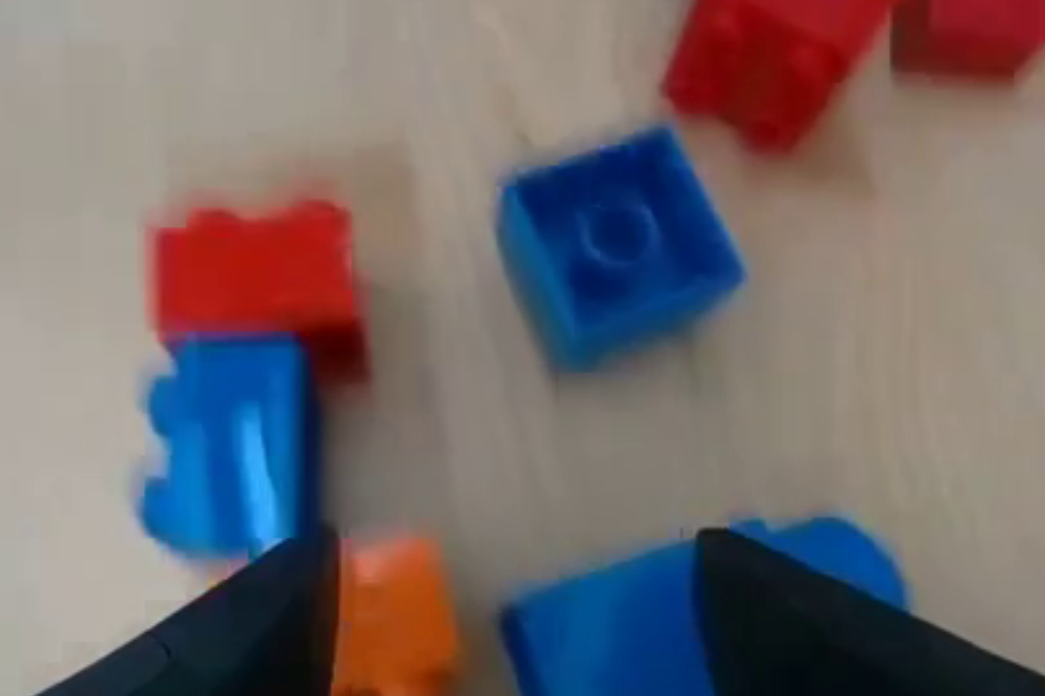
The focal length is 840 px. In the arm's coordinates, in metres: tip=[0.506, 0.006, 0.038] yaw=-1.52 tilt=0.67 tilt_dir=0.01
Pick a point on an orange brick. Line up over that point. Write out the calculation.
Orange brick: at (389, 617)
Spot straight below the gripper: (493, 611)
Error right in the picture ≈ -0.017 m
Error up in the picture ≈ -0.004 m
Picture right, in the arm's axes = (cos(yaw), sin(yaw)) = (cos(-1.52), sin(-1.52)) = (0.051, -0.999)
Picture up, in the arm's axes = (-sin(yaw), cos(yaw)) = (0.999, 0.051)
Move = error right × picture right + error up × picture up = -0.017 × (0.051, -0.999) + (-0.004) × (0.999, 0.051) = (-0.005, 0.017) m
New position = tip + move = (0.506, 0.006) + (-0.005, 0.017) = (0.501, 0.023) m
Distance to move = √((-0.005)² + 0.017²) = 0.018 m
Lined up already (within 0.02 m)? 0.018 < 0.02, so yes
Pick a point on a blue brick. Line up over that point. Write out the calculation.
Blue brick: at (642, 663)
Spot straight below the gripper: (493, 611)
Error right in the picture ≈ 0.019 m
Error up in the picture ≈ -0.010 m
Picture right, in the arm's axes = (cos(yaw), sin(yaw)) = (cos(-1.52), sin(-1.52)) = (0.051, -0.999)
Picture up, in the arm's axes = (-sin(yaw), cos(yaw)) = (0.999, 0.051)
Move = error right × picture right + error up × picture up = 0.019 × (0.051, -0.999) + (-0.010) × (0.999, 0.051) = (-0.009, -0.019) m
New position = tip + move = (0.506, 0.006) + (-0.009, -0.019) = (0.497, -0.013) m
Distance to move = √((-0.009)² + (-0.019)²) = 0.021 m
Lined up already (within 0.02 m)? 0.021 ≥ 0.02, so no
